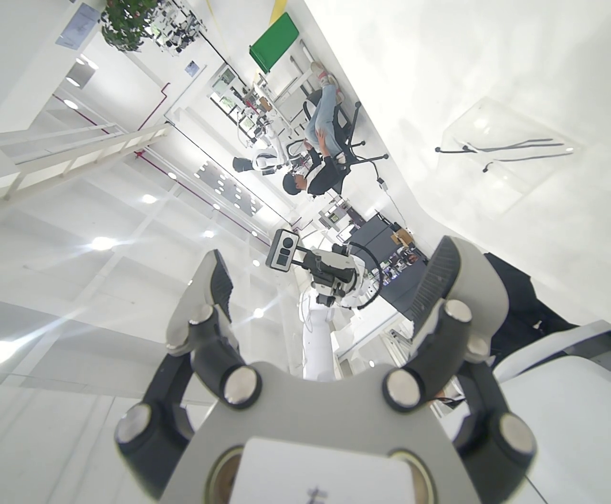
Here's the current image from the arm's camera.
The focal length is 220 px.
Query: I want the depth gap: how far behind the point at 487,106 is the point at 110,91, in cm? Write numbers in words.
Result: four hundred seventeen centimetres
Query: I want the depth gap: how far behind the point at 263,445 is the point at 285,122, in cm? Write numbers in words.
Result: two hundred forty-two centimetres
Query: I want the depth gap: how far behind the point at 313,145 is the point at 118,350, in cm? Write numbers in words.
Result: sixty-seven centimetres
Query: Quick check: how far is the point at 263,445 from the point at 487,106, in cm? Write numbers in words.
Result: twenty-seven centimetres
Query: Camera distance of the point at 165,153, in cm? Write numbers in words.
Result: five hundred twenty-three centimetres
